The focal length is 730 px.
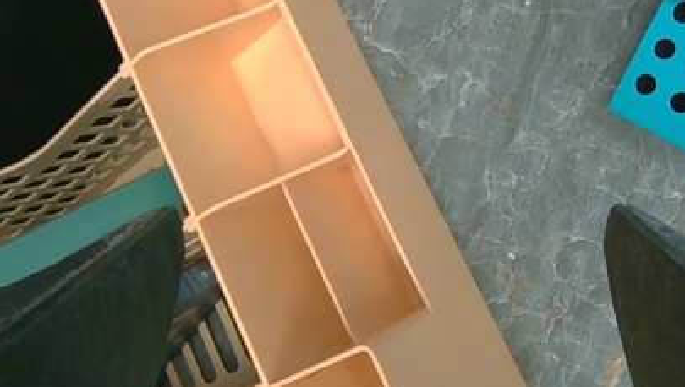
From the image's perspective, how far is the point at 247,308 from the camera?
33.0 cm

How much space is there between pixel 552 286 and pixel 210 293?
7.96 inches

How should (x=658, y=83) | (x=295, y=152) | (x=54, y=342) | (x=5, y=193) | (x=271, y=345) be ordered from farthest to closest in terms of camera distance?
(x=5, y=193) > (x=295, y=152) > (x=271, y=345) > (x=658, y=83) > (x=54, y=342)

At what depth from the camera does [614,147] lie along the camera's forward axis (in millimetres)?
299

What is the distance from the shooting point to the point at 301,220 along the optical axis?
1.086 ft

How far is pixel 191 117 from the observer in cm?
35.4

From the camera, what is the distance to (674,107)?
266mm

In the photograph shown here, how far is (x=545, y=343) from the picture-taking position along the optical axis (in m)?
0.34

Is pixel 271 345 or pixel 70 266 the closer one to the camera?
pixel 70 266

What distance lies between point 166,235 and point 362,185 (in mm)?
225

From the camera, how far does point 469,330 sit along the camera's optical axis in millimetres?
333

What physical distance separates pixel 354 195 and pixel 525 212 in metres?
0.08

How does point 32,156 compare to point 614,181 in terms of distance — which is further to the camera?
point 32,156

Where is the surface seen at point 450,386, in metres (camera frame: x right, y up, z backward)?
(0.046, -0.079, -0.308)

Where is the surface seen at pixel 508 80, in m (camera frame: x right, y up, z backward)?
(0.075, 0.051, -0.323)

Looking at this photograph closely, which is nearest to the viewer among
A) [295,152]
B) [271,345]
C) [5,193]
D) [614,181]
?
[614,181]

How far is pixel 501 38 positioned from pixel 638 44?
6.9 cm

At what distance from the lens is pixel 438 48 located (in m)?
0.34

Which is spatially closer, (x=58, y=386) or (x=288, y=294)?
(x=58, y=386)

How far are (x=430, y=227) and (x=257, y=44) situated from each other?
131mm

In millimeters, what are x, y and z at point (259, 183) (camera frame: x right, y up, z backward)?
(-40, 6, -366)

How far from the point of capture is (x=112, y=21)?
1.132ft

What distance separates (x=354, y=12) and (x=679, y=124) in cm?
17.4
